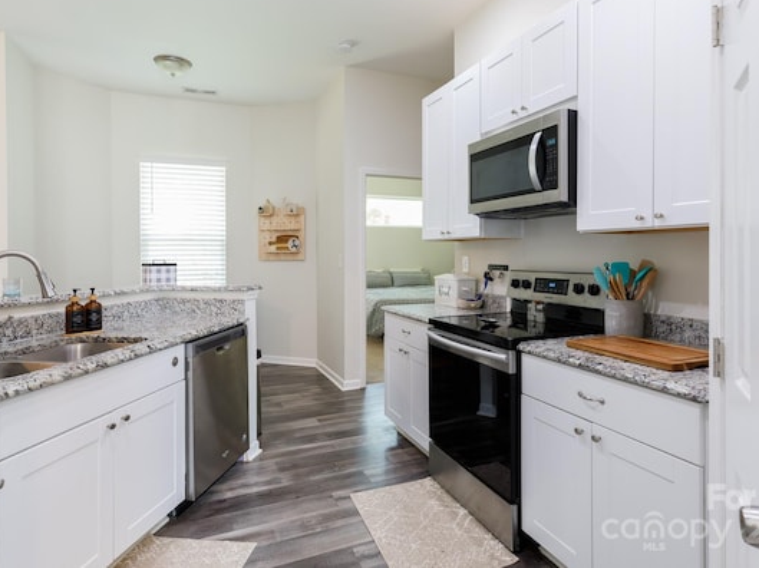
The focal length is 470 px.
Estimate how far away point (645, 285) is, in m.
1.929
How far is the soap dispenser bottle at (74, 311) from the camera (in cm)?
221.9
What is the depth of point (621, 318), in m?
1.938
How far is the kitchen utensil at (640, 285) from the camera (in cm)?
194.4
